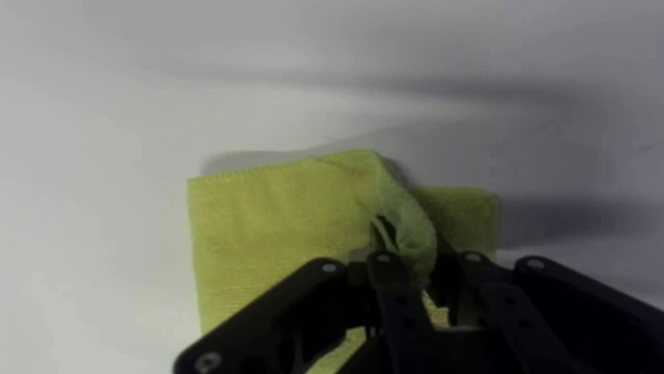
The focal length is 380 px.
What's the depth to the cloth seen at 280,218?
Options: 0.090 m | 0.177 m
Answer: 0.177 m
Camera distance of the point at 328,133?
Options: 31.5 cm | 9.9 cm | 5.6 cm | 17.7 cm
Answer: 17.7 cm
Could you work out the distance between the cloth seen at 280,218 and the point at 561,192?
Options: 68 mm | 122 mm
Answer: 122 mm
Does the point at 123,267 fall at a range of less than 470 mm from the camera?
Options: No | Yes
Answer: Yes
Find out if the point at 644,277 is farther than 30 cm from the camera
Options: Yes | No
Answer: No
